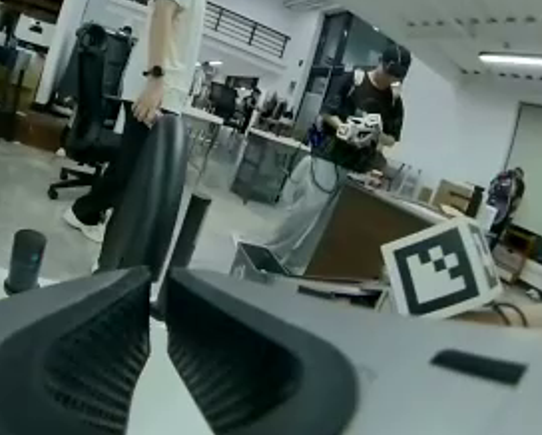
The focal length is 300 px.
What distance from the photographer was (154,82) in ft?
2.916

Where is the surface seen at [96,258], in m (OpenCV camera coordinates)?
(-0.841, 0.250, 1.384)

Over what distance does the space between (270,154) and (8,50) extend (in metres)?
2.801

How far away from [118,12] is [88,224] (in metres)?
7.481

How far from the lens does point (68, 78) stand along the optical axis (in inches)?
92.94

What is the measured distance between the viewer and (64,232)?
4.588 feet

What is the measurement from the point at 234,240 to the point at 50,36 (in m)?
2.999

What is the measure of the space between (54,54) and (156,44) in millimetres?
2166

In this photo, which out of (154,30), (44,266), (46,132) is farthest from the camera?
(46,132)

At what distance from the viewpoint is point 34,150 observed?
6.777 ft

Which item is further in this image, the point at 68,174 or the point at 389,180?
the point at 389,180

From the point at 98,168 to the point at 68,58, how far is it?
1.634 m

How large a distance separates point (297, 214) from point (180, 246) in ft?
5.272

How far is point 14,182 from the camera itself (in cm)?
151.2

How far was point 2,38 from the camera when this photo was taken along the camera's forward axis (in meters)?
1.885

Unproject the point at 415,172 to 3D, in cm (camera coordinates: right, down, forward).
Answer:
(267.8, -70.0, 578.4)

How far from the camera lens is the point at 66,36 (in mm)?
2112

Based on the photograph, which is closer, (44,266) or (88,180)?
(44,266)

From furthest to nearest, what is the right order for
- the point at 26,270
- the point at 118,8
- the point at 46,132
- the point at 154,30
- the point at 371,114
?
the point at 118,8, the point at 46,132, the point at 371,114, the point at 154,30, the point at 26,270

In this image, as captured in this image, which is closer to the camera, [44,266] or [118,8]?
[44,266]

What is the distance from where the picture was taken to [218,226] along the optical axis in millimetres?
2537

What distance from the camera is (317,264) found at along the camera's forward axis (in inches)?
61.97

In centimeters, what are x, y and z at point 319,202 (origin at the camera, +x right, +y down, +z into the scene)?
(29.6, -8.6, 195.2)
